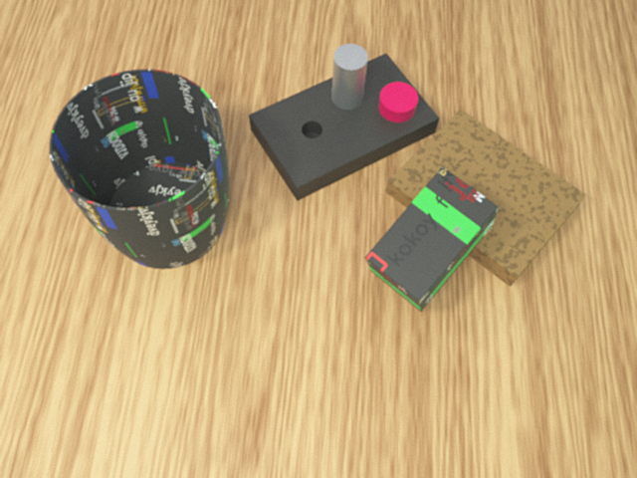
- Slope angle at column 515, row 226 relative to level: 0°
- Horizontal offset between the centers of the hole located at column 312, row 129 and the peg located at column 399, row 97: 6.3 cm
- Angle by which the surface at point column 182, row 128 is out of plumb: 5°
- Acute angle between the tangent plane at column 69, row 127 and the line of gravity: 1°
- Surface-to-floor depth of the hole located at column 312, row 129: 1.3 cm
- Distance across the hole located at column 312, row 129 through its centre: 1.5 cm
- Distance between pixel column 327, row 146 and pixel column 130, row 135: 12.9 cm
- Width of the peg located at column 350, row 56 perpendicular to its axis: 2.2 cm
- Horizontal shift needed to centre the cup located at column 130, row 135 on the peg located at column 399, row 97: 17.4 cm
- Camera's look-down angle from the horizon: 63°
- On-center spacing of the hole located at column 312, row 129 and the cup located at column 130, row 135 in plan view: 11.2 cm
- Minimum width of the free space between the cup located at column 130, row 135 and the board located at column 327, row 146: 3.9 cm
